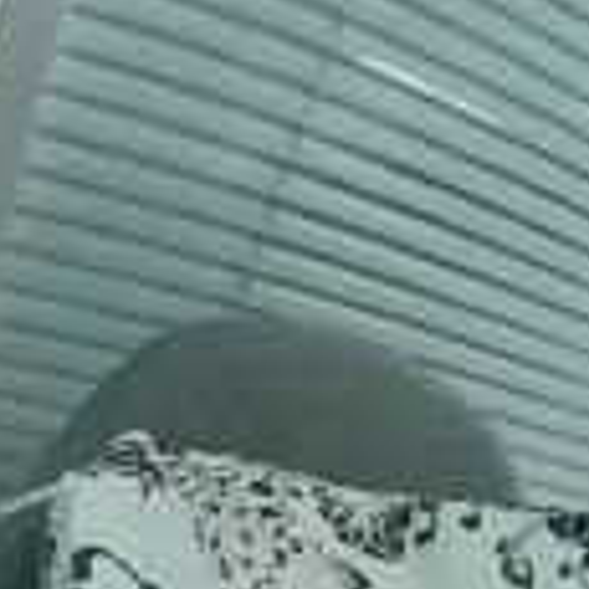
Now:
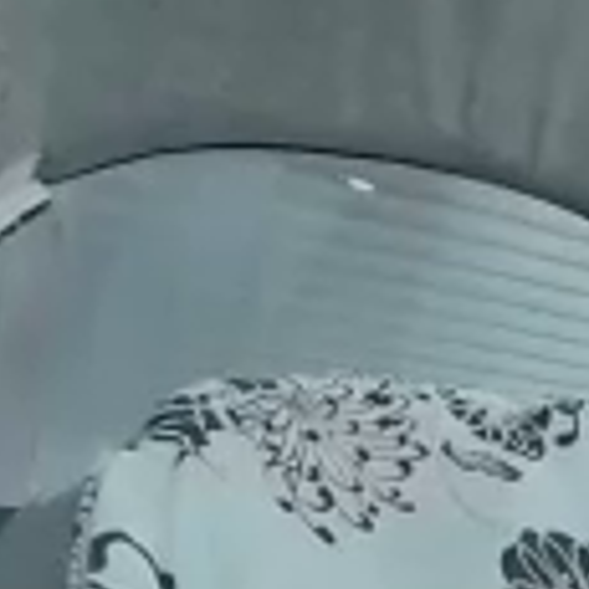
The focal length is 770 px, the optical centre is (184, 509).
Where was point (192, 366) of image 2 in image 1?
hidden
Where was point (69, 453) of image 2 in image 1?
out of view
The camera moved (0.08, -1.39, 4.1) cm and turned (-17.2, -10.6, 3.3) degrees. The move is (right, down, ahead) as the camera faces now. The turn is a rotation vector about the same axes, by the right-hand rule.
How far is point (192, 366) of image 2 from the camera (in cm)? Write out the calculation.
In image 1: hidden, so can't triangulate
Estimated depth ≈ 55.5 cm
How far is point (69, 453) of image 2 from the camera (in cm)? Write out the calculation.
In image 1: out of view, so can't triangulate
Estimated depth ≈ 59.2 cm
